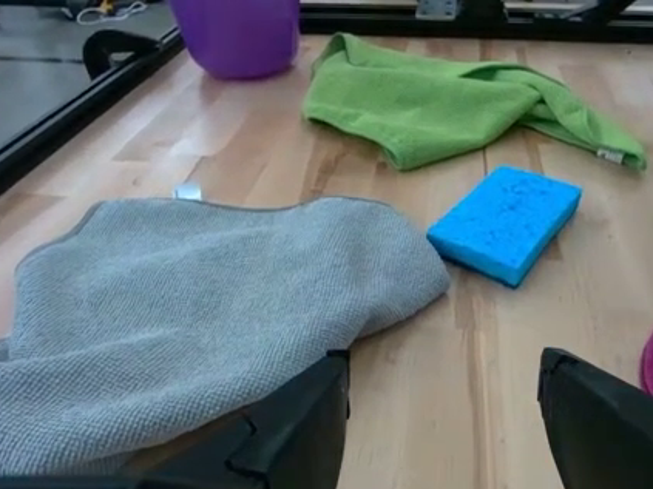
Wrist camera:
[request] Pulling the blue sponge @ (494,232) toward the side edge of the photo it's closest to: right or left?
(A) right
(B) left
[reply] A
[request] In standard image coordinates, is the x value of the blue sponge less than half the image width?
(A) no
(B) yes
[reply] A
